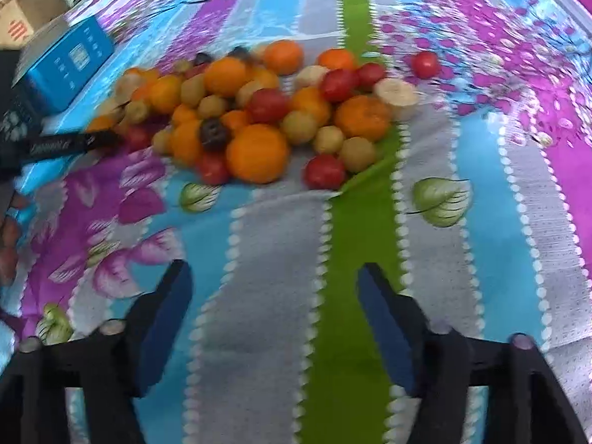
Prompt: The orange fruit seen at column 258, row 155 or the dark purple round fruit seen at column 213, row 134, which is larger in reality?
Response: the orange fruit

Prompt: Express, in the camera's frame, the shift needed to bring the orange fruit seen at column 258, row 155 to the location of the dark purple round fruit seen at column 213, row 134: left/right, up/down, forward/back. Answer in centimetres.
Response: left: 3.2 cm; up: 1.6 cm; forward: 0.7 cm

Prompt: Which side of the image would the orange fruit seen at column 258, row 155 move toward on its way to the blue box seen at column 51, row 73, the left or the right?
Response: left

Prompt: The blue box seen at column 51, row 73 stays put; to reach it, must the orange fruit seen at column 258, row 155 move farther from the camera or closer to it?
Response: farther

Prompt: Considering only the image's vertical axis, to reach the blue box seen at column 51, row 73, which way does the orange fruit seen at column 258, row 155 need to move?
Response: up

